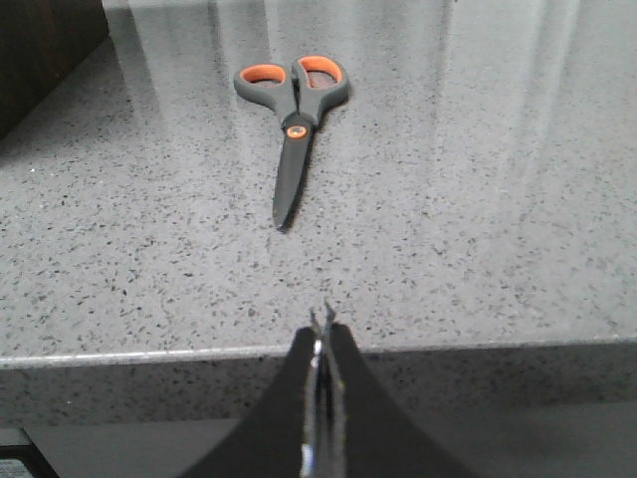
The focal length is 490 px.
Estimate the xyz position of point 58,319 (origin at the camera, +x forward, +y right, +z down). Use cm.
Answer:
(18.0, -9.7, 3.3)

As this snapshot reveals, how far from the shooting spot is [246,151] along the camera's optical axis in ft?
0.903

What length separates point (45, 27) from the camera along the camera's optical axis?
13.54 inches

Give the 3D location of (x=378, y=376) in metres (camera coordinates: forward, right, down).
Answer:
(0.171, 0.020, 0.052)

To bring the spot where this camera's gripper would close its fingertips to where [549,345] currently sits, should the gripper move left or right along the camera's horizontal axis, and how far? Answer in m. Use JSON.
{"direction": "right", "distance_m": 0.076}

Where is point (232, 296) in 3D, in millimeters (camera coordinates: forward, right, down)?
(186, -34, 26)

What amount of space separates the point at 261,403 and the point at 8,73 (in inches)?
12.20

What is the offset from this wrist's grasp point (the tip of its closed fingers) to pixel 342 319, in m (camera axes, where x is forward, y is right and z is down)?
(0.058, 0.007, 0.001)

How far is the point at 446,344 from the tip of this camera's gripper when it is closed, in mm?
64

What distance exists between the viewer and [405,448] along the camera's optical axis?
0.068 metres

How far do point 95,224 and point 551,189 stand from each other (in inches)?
8.48

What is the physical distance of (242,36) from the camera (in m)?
0.446

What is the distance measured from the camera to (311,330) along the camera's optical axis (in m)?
0.109

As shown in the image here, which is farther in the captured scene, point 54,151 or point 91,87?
point 91,87

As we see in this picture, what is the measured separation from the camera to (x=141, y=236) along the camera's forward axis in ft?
0.713

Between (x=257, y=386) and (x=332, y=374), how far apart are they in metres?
0.092

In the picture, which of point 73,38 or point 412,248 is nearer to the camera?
point 412,248

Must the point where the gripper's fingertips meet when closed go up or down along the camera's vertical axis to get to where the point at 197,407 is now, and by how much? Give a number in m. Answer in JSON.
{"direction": "down", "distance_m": 0.033}

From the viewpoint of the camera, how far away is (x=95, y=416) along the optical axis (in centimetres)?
18.0

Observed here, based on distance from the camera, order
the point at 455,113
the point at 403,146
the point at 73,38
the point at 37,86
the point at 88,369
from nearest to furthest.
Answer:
1. the point at 88,369
2. the point at 403,146
3. the point at 455,113
4. the point at 37,86
5. the point at 73,38

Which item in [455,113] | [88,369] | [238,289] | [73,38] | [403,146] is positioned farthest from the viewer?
[73,38]

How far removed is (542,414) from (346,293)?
0.085 meters

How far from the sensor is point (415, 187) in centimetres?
24.0

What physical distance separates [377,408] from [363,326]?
9.5 centimetres

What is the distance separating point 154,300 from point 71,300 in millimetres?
32

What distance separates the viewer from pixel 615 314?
0.174 metres

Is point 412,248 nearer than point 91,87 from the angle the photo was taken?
Yes
